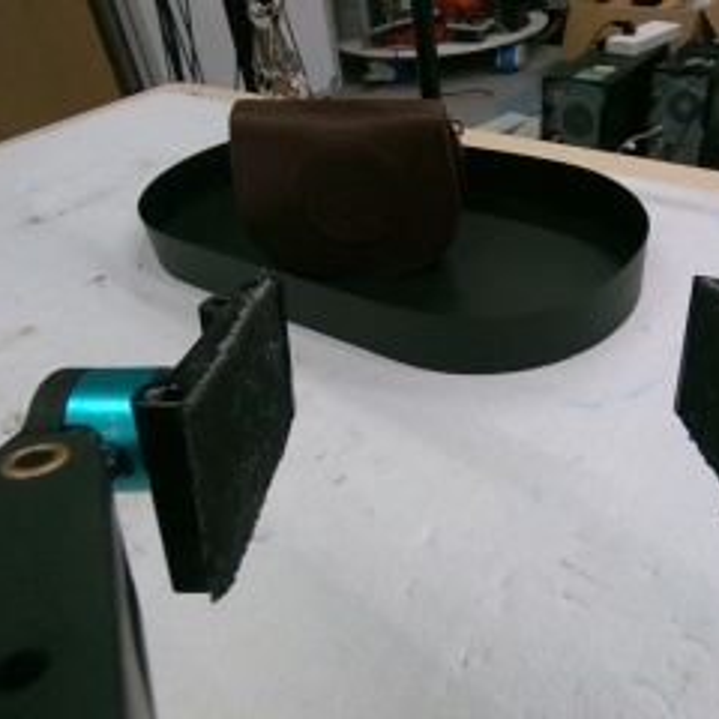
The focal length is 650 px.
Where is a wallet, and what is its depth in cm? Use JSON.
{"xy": [349, 166], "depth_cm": 29.5}
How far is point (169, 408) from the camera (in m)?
0.078
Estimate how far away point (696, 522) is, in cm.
20.5
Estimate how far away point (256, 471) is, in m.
0.102
